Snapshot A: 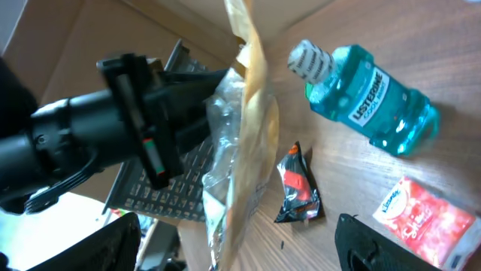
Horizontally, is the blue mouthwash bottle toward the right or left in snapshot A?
Right
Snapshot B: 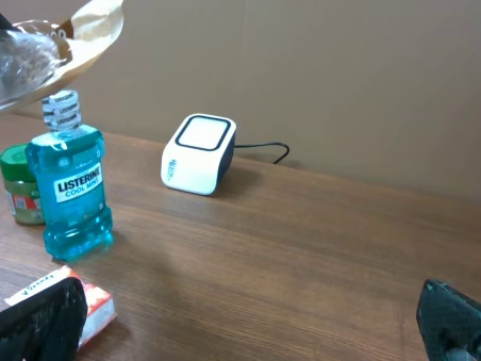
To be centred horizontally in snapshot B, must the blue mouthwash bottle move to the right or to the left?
Right
